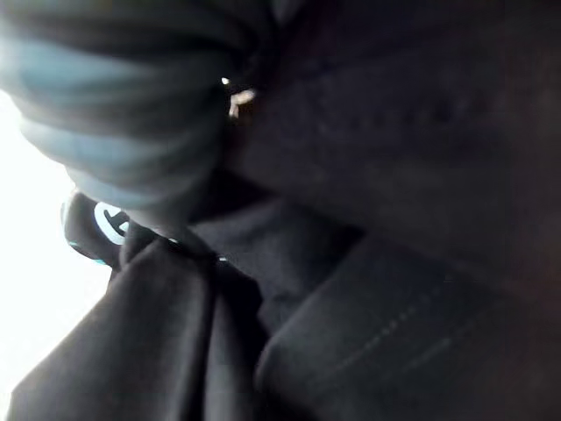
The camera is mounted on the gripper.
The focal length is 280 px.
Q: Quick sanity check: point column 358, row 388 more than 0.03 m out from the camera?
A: yes
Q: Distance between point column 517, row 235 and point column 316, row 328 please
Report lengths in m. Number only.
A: 0.045
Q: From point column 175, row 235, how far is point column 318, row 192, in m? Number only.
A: 0.041
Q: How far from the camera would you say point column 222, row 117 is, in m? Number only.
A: 0.067
